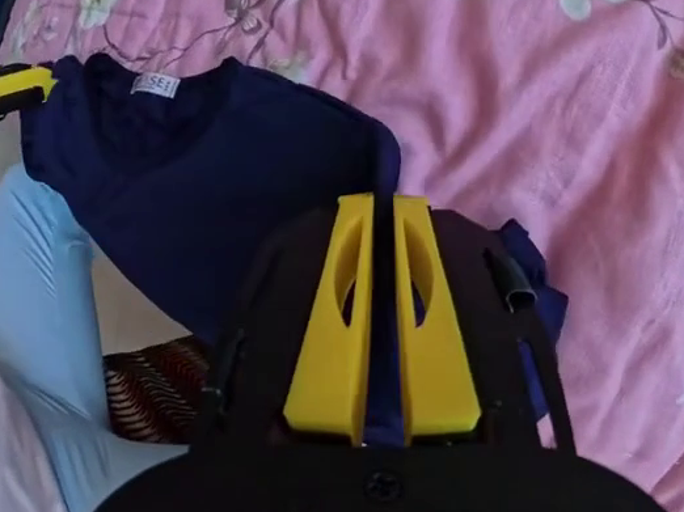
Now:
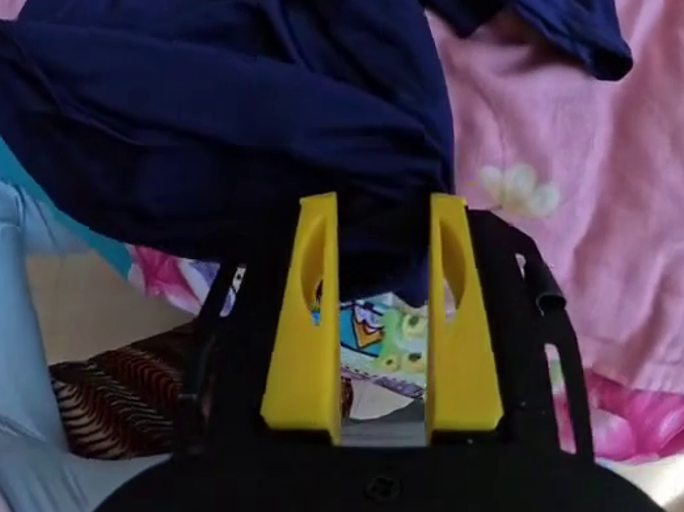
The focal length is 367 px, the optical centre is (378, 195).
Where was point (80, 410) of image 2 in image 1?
[124, 395]
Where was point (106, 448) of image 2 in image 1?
[140, 428]
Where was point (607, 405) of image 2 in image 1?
hidden
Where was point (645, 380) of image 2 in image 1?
hidden
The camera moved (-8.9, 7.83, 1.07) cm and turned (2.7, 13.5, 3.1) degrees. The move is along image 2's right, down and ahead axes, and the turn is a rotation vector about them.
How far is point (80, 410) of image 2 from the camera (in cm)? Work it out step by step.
Same point in image 1: (124, 395)
Lens distortion: too large to triangulate
Depth by eye ≈ 26.0 cm
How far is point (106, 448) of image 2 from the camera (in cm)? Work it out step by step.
Same point in image 1: (140, 428)
Lens distortion: too large to triangulate
Depth by eye ≈ 24.3 cm
